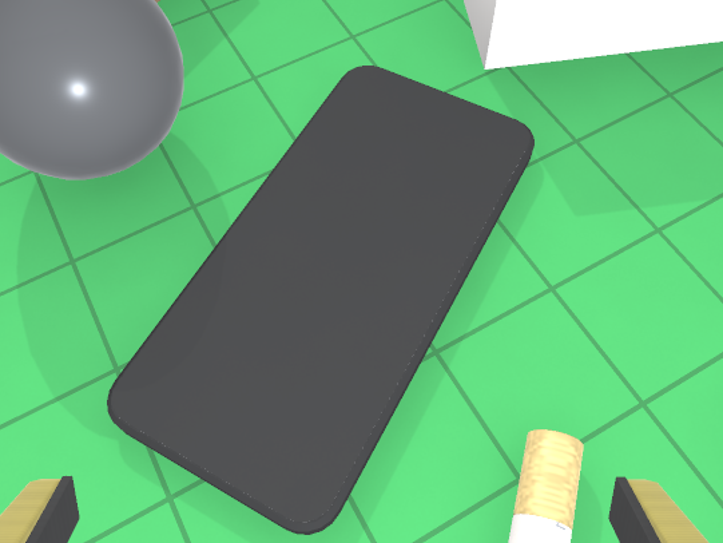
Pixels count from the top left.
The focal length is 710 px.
straight-line distance the phone near 324,297 to the battery near 544,507 (centimeters)	8.2
lens-to-phone near 324,297 distance (centimeters)	20.7
the ball near 66,66 depth estimate (centimeters)	18.8
distance to pixel 528,272 minus distance to pixel 397,476 (centimeters)	2.9
the battery near 544,507 z-depth (centimeters)	17.2
which farther pixel 631,228 or pixel 390,403	pixel 631,228
Distance (the ball near 66,66, pixel 390,403) (centimeters)	12.5
pixel 683,475 distance from lens (centimeters)	18.9
